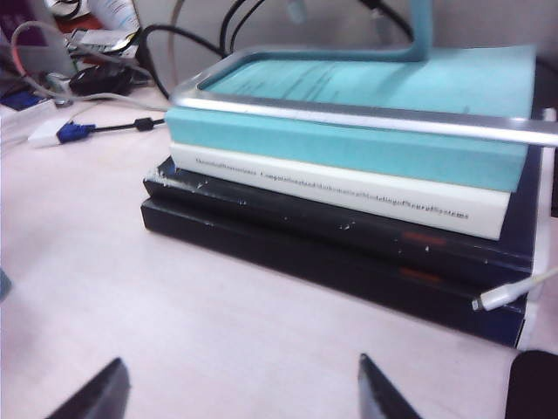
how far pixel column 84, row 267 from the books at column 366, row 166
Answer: 23.6 centimeters.
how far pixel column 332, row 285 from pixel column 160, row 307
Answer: 12.0 centimeters.
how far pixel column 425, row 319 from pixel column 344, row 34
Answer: 30.7 centimeters.
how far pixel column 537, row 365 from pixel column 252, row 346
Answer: 15.7 centimeters.
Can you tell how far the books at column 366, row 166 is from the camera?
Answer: 25.4 centimeters.
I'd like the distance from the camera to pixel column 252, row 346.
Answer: 24.3 centimeters.
